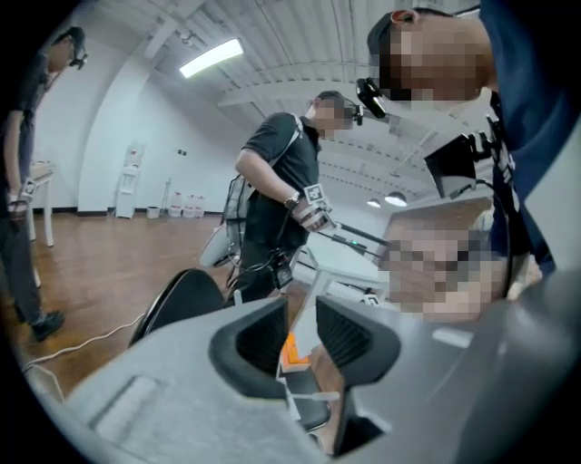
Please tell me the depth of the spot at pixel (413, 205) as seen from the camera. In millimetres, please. 3566
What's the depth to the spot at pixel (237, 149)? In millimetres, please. 3360
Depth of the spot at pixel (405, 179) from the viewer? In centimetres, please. 324.8
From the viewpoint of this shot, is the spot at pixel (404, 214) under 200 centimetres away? No
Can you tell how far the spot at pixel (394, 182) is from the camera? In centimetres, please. 375.8
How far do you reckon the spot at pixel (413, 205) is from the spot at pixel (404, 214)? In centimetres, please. 71.0
